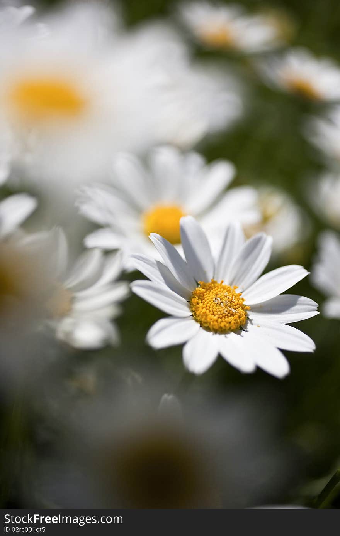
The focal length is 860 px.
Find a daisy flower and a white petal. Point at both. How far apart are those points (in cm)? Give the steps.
Daisy flower: at (224, 301), depth: about 17.8 cm
White petal: at (283, 336), depth: about 16.8 cm
Gap in the image plane: about 1.2 cm
Depth gap = 17.8 - 16.8 = 1.0 cm
Distance = sqrt(gap in the image plane^2 + depth gap^2) = sqrt(1.2^2 + 1.0^2) = 1.6 cm
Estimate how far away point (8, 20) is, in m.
0.20
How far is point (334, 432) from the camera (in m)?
0.24
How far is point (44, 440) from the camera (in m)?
0.19
